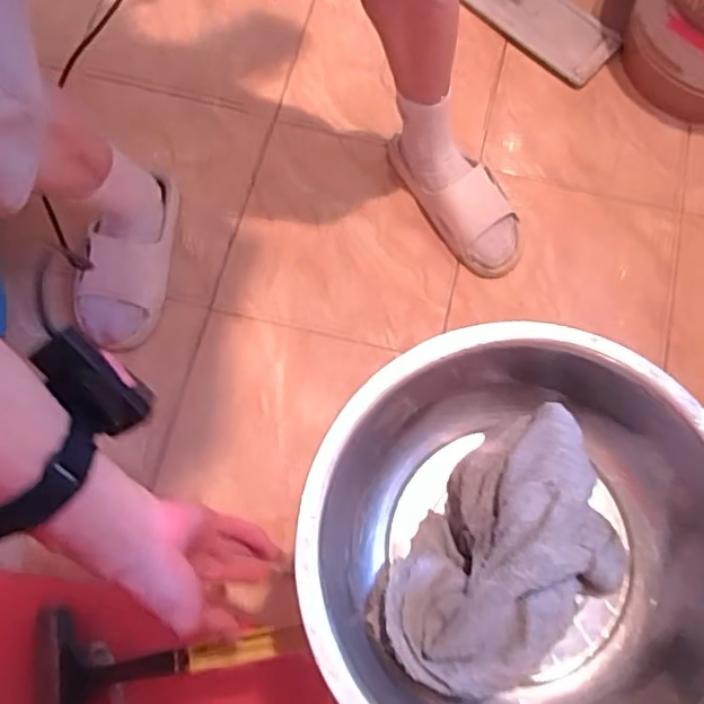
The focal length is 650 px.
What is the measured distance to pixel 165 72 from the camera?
1.059m

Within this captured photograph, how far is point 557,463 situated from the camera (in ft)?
1.315

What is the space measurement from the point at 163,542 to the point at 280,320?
502mm

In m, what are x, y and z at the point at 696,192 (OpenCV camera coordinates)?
(0.520, -0.238, 0.950)

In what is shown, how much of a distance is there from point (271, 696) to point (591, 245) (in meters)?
0.705

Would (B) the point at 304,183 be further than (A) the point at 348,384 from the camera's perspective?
Yes

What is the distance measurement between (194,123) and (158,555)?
76.5 cm

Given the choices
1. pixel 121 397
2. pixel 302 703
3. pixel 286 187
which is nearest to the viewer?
pixel 121 397

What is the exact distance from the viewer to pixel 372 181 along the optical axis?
0.980 m

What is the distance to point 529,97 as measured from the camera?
3.372 ft

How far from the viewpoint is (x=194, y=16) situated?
1101mm

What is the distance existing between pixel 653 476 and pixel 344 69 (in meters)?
0.834

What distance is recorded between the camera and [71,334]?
394mm

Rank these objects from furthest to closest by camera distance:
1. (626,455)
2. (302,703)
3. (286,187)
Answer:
(286,187)
(302,703)
(626,455)

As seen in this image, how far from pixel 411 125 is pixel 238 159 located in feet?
0.896

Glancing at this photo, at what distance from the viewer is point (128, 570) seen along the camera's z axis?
1.358ft

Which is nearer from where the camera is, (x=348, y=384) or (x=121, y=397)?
(x=121, y=397)

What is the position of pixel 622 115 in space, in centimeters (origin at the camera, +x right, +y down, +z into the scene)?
(42.7, -36.9, 100.9)

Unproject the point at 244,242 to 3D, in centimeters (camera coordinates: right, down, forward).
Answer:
(-14.7, -15.2, 95.1)

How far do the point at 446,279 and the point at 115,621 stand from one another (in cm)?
59.1

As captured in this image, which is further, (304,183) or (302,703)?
(304,183)

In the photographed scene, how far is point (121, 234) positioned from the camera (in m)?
0.914

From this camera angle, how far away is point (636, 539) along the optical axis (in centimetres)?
44.5
